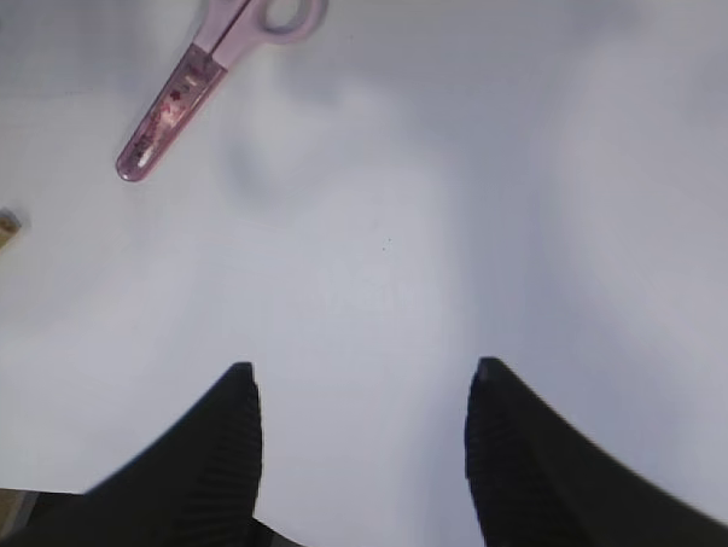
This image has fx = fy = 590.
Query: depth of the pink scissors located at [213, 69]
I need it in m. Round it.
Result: Roughly 0.25 m.
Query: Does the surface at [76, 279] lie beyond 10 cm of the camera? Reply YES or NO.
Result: YES.
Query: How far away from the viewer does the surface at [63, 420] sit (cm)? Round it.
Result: Roughly 31 cm.
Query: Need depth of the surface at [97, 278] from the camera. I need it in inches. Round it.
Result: Roughly 11 in.
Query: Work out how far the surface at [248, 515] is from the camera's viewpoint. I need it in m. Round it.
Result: Roughly 0.11 m.
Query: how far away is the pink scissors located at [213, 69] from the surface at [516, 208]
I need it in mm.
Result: Roughly 148 mm.
